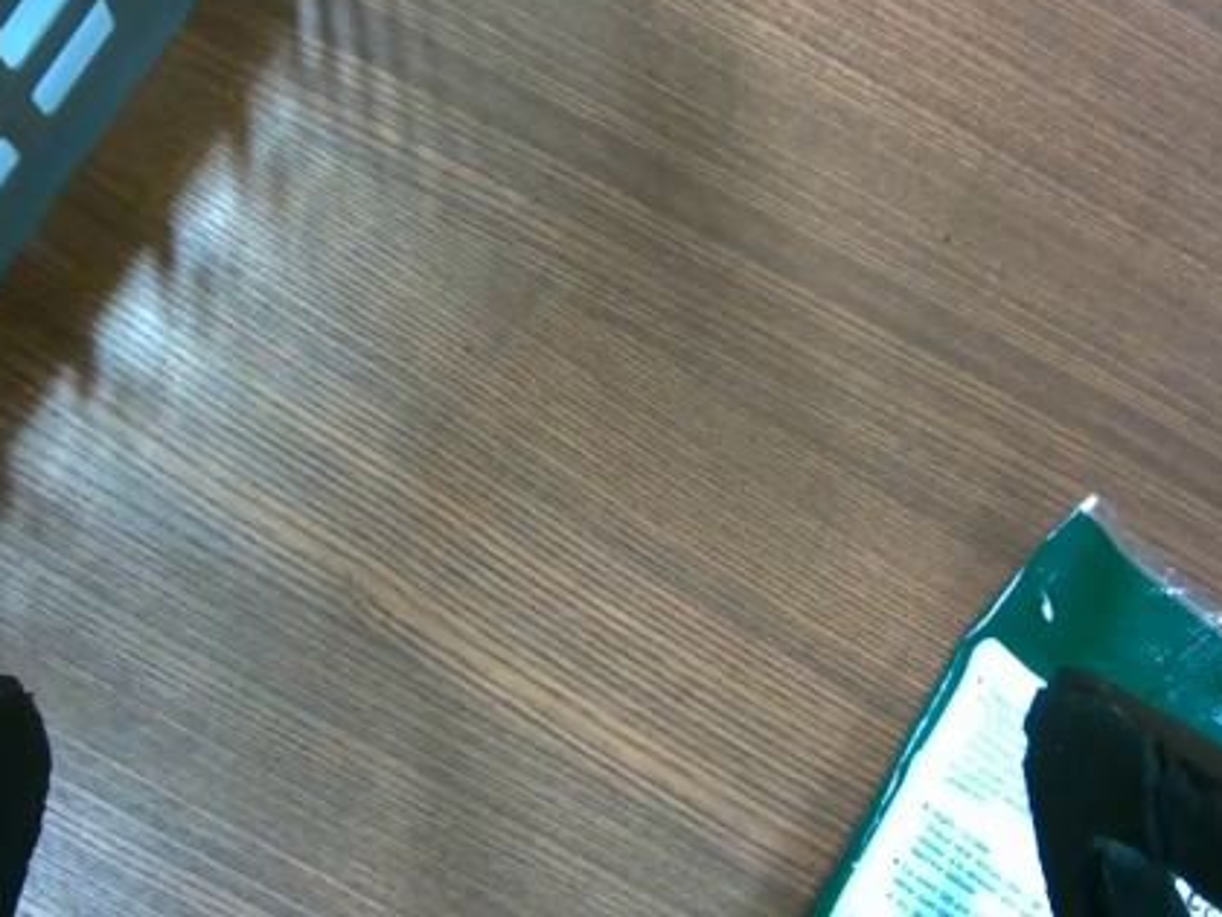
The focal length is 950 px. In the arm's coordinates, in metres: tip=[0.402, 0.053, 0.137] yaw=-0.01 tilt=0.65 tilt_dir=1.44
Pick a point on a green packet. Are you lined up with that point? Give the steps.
Green packet: at (973, 740)
Spot straight below the gripper: (475, 634)
Error right in the picture: about 0.126 m
Error up in the picture: about -0.025 m
Picture right, in the arm's axes = (cos(yaw), sin(yaw)) = (cos(-0.01), sin(-0.01)) = (1.000, -0.010)
Picture up, in the arm's axes = (-sin(yaw), cos(yaw)) = (0.010, 1.000)
Move = error right * picture right + error up * picture up = 0.126 * (1.000, -0.010) + (-0.025) * (0.010, 1.000) = (0.126, -0.026) m
Target = tip + move = (0.402, 0.053) + (0.126, -0.026) = (0.528, 0.027) m
Distance to move = sqrt(0.126^2 + (-0.026)^2) = 0.129 m
Lined up (within 0.02 m)? 0.129 >= 0.02, so no
